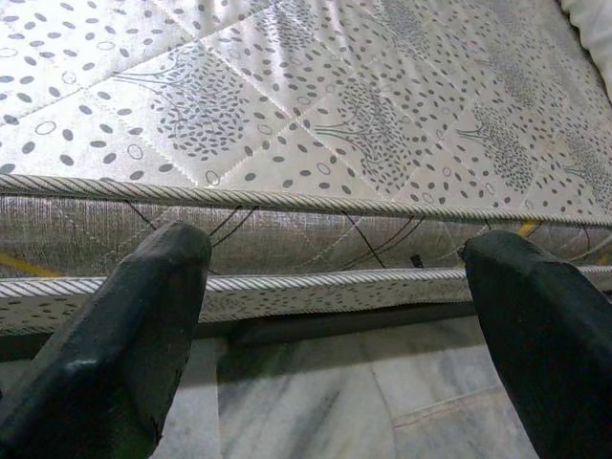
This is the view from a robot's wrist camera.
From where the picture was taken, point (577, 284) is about 69 mm away.
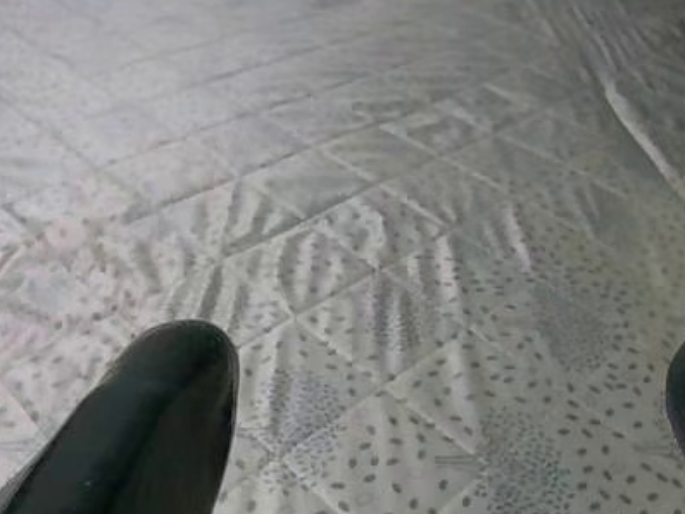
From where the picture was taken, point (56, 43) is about 982 mm away.
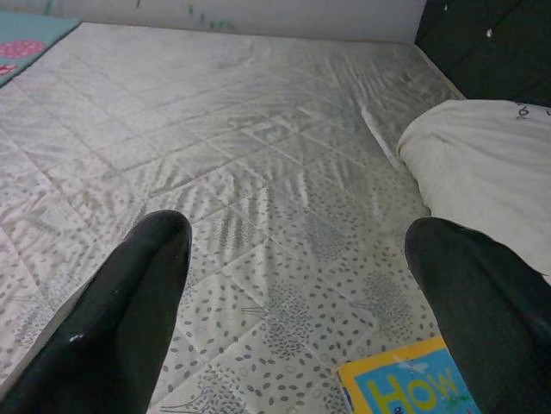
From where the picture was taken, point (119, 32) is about 1229 mm away.
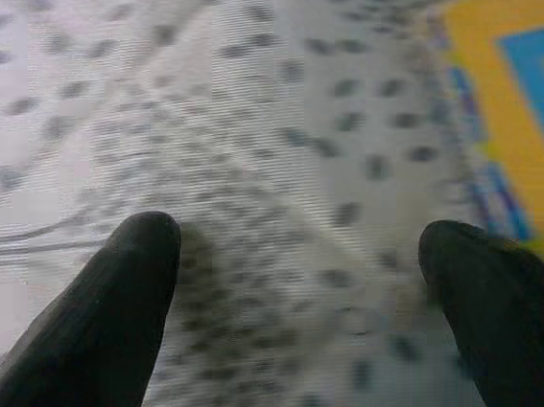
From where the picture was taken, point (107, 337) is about 63 mm away.
